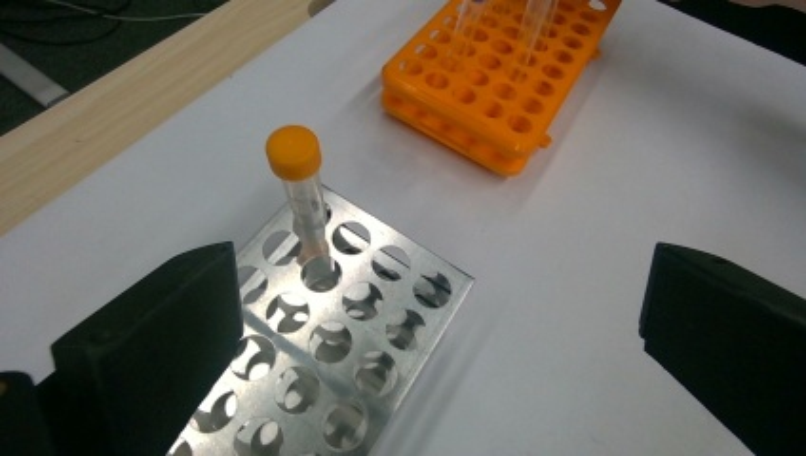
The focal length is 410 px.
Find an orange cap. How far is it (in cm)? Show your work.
Position in the image: (291, 143)
Edge pixels: (267, 152), (320, 152)
Size in pixels = 320 - 267 = 53 px
Physical size ~ 2.0 cm
Distance = focal length * physical size / size in pixels = 410 * 2.0 / 53 = 15.5 cm
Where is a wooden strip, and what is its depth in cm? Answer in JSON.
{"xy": [59, 147], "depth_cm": 31.8}
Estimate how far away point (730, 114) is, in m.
0.389
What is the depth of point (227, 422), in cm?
16.1
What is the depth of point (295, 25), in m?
0.411
